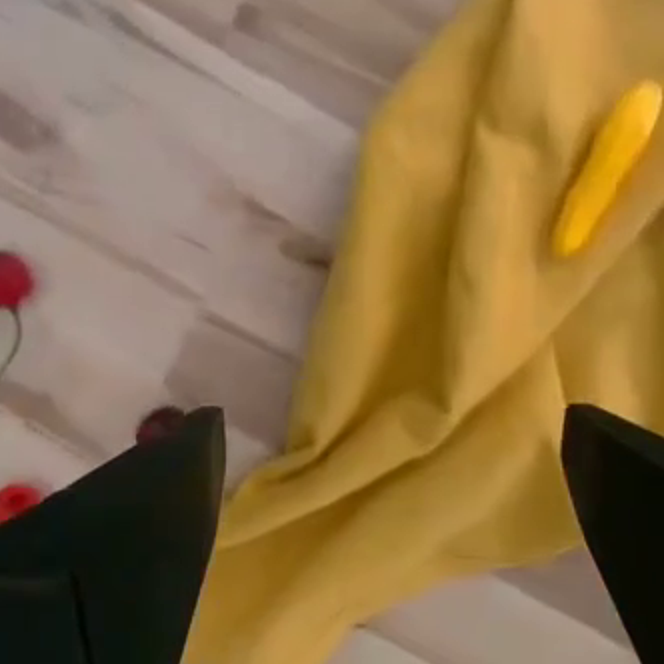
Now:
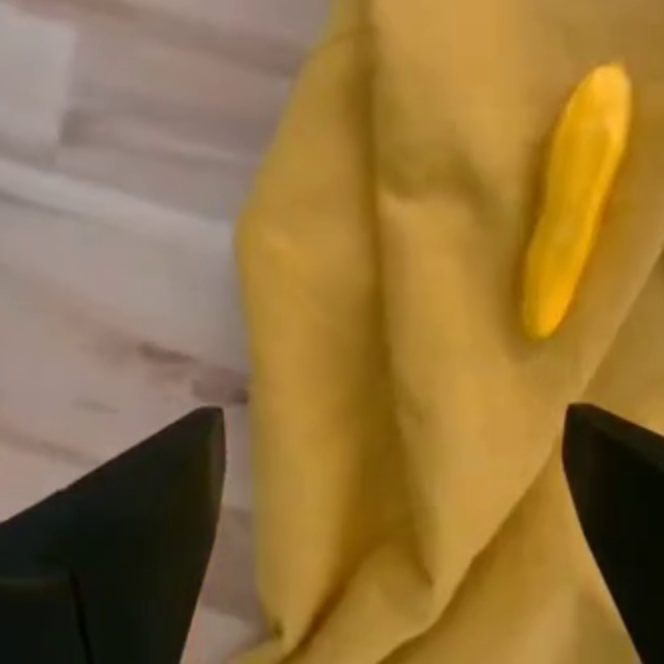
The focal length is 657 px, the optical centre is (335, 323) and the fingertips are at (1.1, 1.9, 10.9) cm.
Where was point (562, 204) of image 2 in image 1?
[601, 165]
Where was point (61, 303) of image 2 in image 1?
[191, 150]
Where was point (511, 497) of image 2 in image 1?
[513, 364]
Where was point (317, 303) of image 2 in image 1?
[411, 192]
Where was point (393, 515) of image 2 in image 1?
[419, 367]
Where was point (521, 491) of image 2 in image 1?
[520, 362]
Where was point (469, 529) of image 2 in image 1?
[480, 382]
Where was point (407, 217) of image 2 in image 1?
[493, 146]
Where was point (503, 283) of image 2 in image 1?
[546, 210]
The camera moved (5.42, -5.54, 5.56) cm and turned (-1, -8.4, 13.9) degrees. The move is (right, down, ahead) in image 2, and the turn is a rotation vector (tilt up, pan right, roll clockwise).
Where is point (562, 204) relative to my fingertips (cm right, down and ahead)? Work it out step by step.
Same point in image 1: (601, 165)
Lens distortion: small
Corrected for the turn = (601, 165) rotated by (1, 8.4, -13.9) degrees = (669, 65)
Shift in y = 65 - 204 = -139 px
Pixels from centre = 65 - 323 = -258 px
Depth = (focal length × move down - pixels from centre × move ahead) / shift = (657 × (-5.54) - (-258) × 5.56) / (-139) = (-3639.78 - (-1434.48)) / (-139) = -2205.3 / (-139) = 15.9 cm
Right of the camera = (x - centre x) × depth / focal length = (562 - 335) × 15.9 / 657 = 5.5 cm
Down from the camera = (y - centre y) × depth / focal length = (204 - 323) × 15.9 / 657 = -2.9 cm
From the fingertips = (right, down, depth) - fingertips = (5.5, -2.9, 15.9) - (1.1, 1.9, 10.9) = (4.4, -4.8, 5.0) cm
Between the fingers? no
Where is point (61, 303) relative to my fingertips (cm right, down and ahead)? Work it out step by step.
Same point in image 1: (191, 150)
Lens distortion: small
Corrected for the turn = (191, 150) rotated by (1, 8.4, -13.9) degrees = (251, 170)
Shift in x = 251 - 61 = 190 px
Pixels from centre = 251 - 335 = -84 px
Depth = (focal length × move right - pixels from centre × move ahead) / shift = (657 × 5.42 - (-84) × 5.56) / 190 = (3560.94 - (-467.04)) / 190 = 4027.98 / 190 = 21.2 cm
Right of the camera = (x - centre x) × depth / focal length = (61 - 335) × 21.2 / 657 = -8.8 cm
Down from the camera = (y - centre y) × depth / focal length = (303 - 323) × 21.2 / 657 = -0.6 cm
From the fingertips = (right, down, depth) - fingertips = (-8.8, -0.6, 21.2) - (1.1, 1.9, 10.9) = (-9.9, -2.5, 10.3) cm
Between the fingers? no
